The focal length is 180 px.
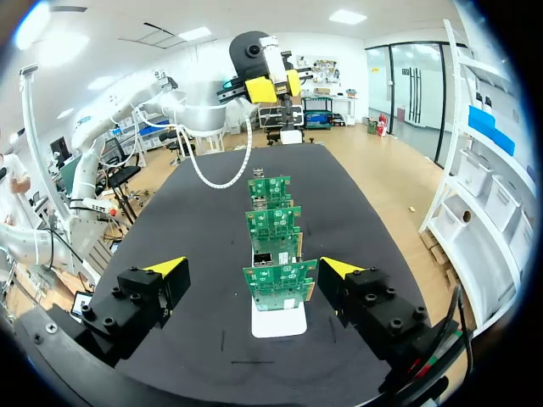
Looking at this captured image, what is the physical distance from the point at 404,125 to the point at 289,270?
441.7 cm

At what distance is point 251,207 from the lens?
1.510 feet

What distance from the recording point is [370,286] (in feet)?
0.197

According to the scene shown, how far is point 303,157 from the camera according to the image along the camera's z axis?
673mm

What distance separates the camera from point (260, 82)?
13.9cm

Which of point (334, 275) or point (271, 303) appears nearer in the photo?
point (334, 275)

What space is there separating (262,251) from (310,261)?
117mm

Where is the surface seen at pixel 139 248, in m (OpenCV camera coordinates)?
(-0.307, 0.128, 0.368)

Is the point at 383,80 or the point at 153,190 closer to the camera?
the point at 153,190

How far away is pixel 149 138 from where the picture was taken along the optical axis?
4022 mm

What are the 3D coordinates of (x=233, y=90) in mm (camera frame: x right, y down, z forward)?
(-35, -142, 205)

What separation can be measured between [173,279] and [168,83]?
427.9 centimetres

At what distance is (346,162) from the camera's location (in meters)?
2.184

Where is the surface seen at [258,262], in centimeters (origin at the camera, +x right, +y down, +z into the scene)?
(-0.2, 5.5, 14.5)

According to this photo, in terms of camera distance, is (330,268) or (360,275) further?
(330,268)

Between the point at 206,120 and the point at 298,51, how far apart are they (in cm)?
402.8

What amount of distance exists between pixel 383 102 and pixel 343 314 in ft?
15.709

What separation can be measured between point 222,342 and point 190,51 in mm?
4485

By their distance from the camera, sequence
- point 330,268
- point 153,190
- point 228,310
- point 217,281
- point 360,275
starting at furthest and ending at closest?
point 153,190
point 217,281
point 228,310
point 330,268
point 360,275

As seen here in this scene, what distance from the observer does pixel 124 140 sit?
2.796m

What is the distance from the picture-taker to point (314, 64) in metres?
3.041

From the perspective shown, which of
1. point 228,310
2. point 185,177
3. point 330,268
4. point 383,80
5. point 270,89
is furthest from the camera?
point 383,80

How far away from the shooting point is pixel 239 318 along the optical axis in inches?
8.97
